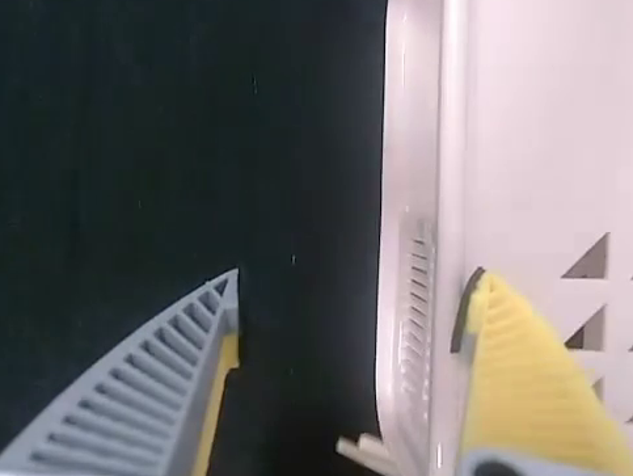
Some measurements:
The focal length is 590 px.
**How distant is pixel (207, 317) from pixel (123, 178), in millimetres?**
81 millimetres

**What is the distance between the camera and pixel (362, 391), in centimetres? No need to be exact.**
19 centimetres

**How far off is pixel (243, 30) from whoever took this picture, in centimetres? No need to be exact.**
17 centimetres

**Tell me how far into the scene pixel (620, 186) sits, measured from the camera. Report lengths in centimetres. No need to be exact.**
14 centimetres

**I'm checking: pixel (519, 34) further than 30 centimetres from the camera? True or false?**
false

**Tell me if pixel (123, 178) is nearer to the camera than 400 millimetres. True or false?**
true

